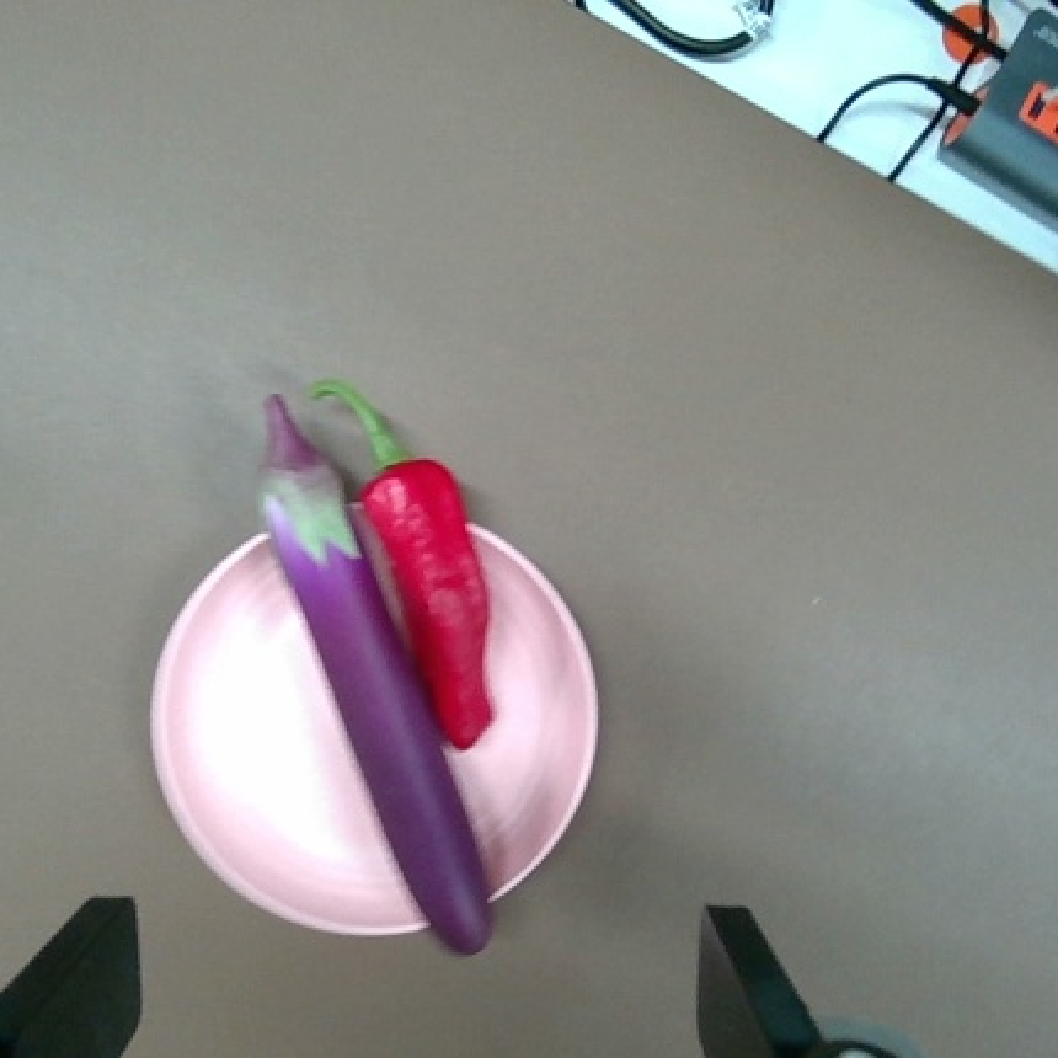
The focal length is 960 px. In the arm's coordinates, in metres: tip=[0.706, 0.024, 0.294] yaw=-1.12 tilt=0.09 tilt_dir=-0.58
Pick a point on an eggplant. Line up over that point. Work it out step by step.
Eggplant: at (377, 687)
Where the gripper would land: (415, 722)
Offset right in the picture: about -0.015 m
Offset up in the picture: about 0.016 m
Picture right, in the arm's axes = (cos(yaw), sin(yaw)) = (cos(-1.12), sin(-1.12)) = (0.436, -0.900)
Picture up, in the arm's axes = (-sin(yaw), cos(yaw)) = (0.900, 0.436)
Move = offset right * picture right + offset up * picture up = -0.015 * (0.436, -0.900) + 0.016 * (0.900, 0.436) = (0.008, 0.020) m
New position = tip + move = (0.706, 0.024) + (0.008, 0.020) = (0.714, 0.044) m
Length of the move = sqrt(0.008^2 + 0.020^2) = 0.022 m
Already lined up (within 0.02 m)? 0.022 >= 0.02, so no
